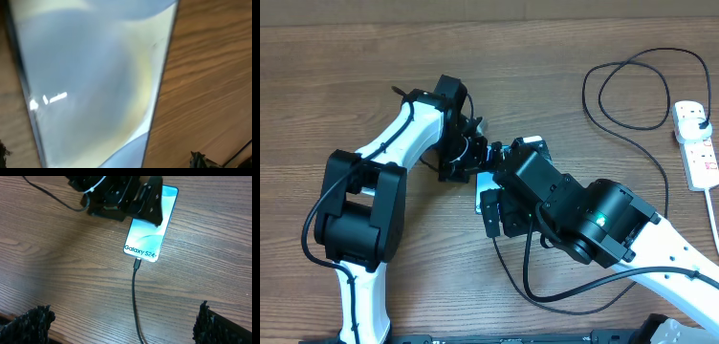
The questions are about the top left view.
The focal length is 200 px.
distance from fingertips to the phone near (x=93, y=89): 1.4 in
